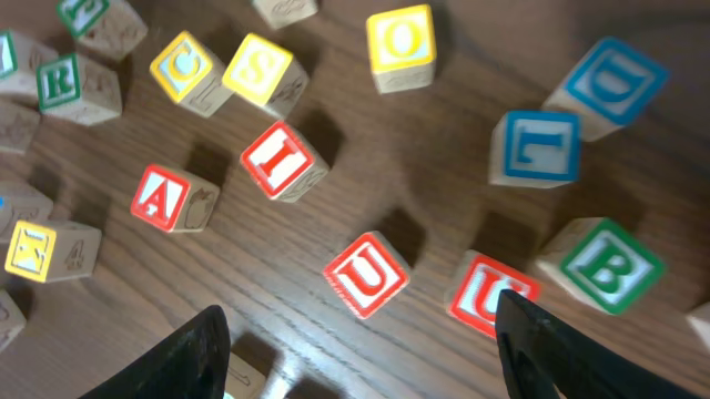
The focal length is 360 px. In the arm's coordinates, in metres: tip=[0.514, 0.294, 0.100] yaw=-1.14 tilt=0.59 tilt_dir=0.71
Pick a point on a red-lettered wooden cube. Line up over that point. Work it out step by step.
Red-lettered wooden cube: at (366, 275)
Spot straight below the gripper: (380, 295)
Offset right in the picture ≈ -0.007 m
Offset up in the picture ≈ 0.010 m
Picture right, in the arm's axes = (cos(yaw), sin(yaw)) = (cos(-1.14), sin(-1.14)) = (0.418, -0.909)
Picture up, in the arm's axes = (-sin(yaw), cos(yaw)) = (0.909, 0.418)
Move = offset right × picture right + offset up × picture up = -0.007 × (0.418, -0.909) + 0.010 × (0.909, 0.418) = (0.006, 0.011) m
Goal = tip + move = (0.514, 0.294) + (0.006, 0.011) = (0.520, 0.305) m
Distance to move = √(0.006² + 0.011²) = 0.013 m
Lined up to begin with (within 0.02 m)? 0.013 < 0.02, so yes
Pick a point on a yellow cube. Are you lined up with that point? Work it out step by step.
Yellow cube: at (401, 28)
Spot straight below the gripper: (380, 295)
Offset right in the picture ≈ 0.012 m
Offset up in the picture ≈ 0.127 m
Picture right, in the arm's axes = (cos(yaw), sin(yaw)) = (cos(-1.14), sin(-1.14)) = (0.418, -0.909)
Picture up, in the arm's axes = (-sin(yaw), cos(yaw)) = (0.909, 0.418)
Move = offset right × picture right + offset up × picture up = 0.012 × (0.418, -0.909) + 0.127 × (0.909, 0.418) = (0.120, 0.042) m
Goal = tip + move = (0.514, 0.294) + (0.120, 0.042) = (0.634, 0.336) m
Distance to move = √(0.120² + 0.042²) = 0.127 m
Lined up (within 0.02 m)? 0.127 ≥ 0.02, so no
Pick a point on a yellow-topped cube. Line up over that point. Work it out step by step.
Yellow-topped cube: at (185, 68)
Spot straight below the gripper: (380, 295)
Offset right in the picture ≈ -0.105 m
Offset up in the picture ≈ 0.117 m
Picture right, in the arm's axes = (cos(yaw), sin(yaw)) = (cos(-1.14), sin(-1.14)) = (0.418, -0.909)
Picture up, in the arm's axes = (-sin(yaw), cos(yaw)) = (0.909, 0.418)
Move = offset right × picture right + offset up × picture up = -0.105 × (0.418, -0.909) + 0.117 × (0.909, 0.418) = (0.062, 0.144) m
Goal = tip + move = (0.514, 0.294) + (0.062, 0.144) = (0.576, 0.438) m
Distance to move = √(0.062² + 0.144²) = 0.157 m
Lined up to begin with (within 0.02 m)? 0.157 ≥ 0.02, so no
